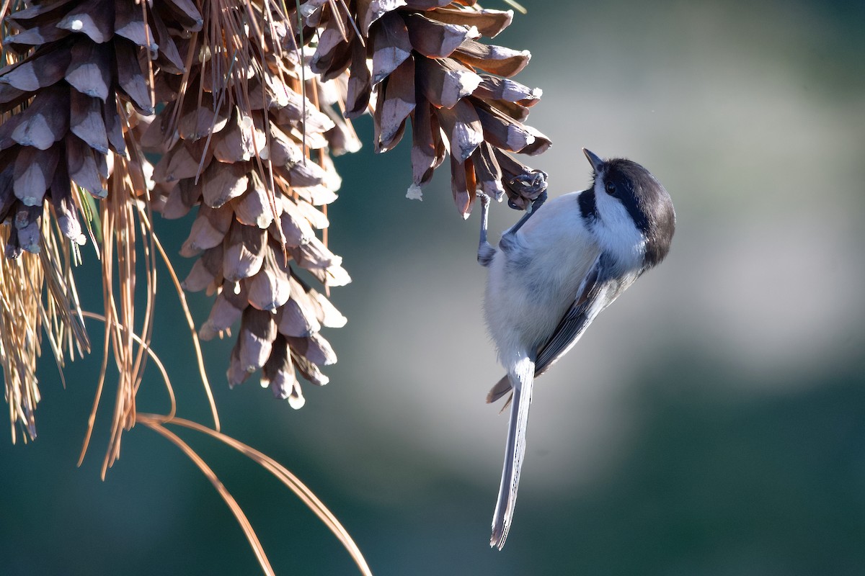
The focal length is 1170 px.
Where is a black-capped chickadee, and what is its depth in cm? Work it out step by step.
Location: (564, 284)
Edges: (491, 542), (623, 159)
Apparent size = √((623 − 491)² + (542 − 159)²) = 405 px
Physical size ≈ 12.3 cm
Distance = focal length × physical size / apparent size = 1170 × 12.3 / 405 = 35.5 cm
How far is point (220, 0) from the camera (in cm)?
22.1
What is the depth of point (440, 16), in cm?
22.2
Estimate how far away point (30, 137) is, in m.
0.21
